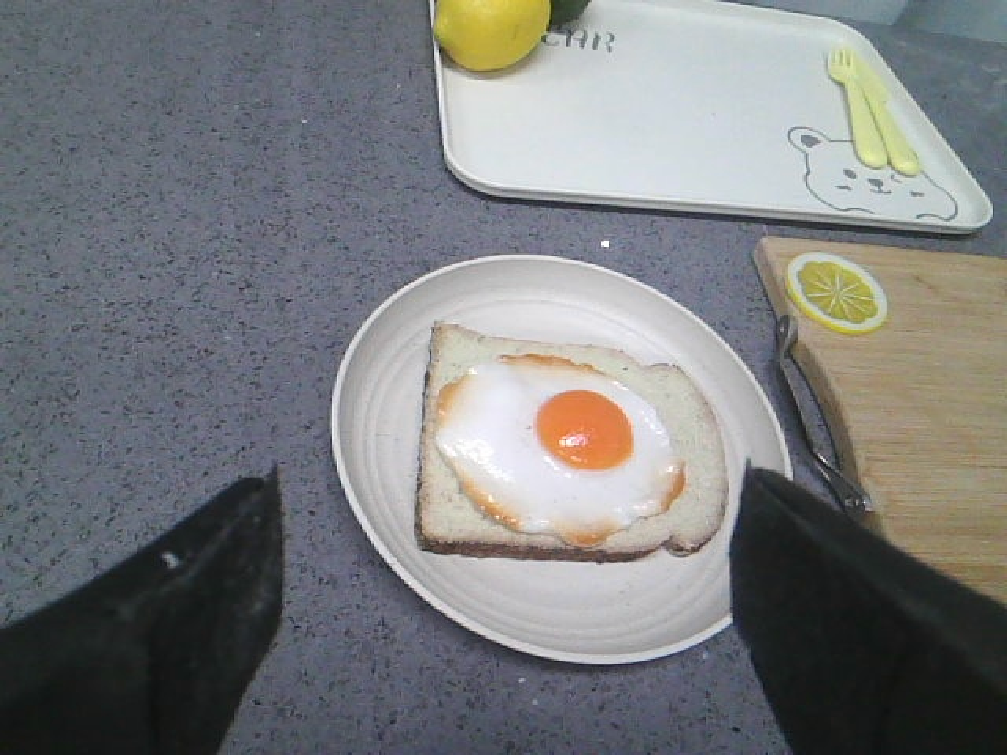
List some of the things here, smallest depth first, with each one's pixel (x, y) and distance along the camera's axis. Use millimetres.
1. bread slice: [447, 521], 295 mm
2. white plate: [660, 604], 304 mm
3. fried egg: [564, 449], 316 mm
4. metal spoon: [853, 499], 351 mm
5. wooden cutting board: [914, 408], 388 mm
6. lemon slice: [834, 291], 427 mm
7. yellow fork: [870, 150], 549 mm
8. white tray: [691, 106], 551 mm
9. yellow knife: [902, 156], 554 mm

